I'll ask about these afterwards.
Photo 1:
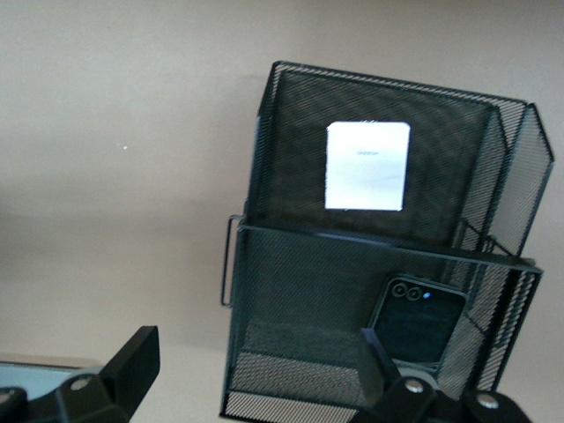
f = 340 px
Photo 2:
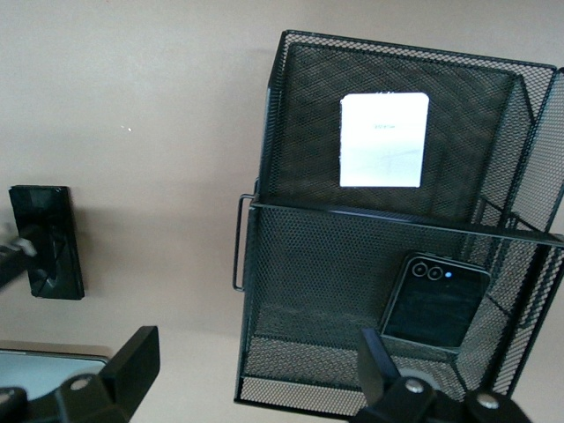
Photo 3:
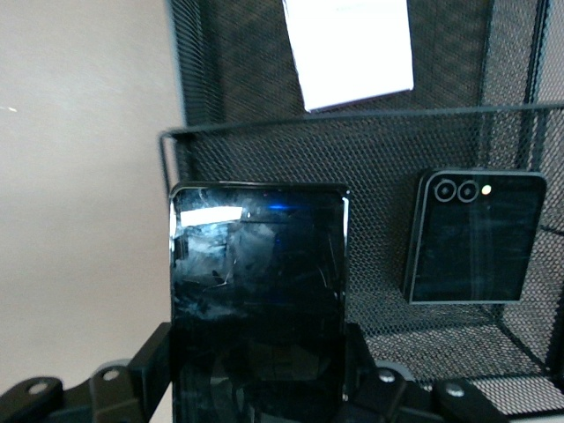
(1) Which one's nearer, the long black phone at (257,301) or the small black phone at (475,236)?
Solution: The long black phone.
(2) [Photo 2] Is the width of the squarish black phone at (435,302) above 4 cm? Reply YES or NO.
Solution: YES.
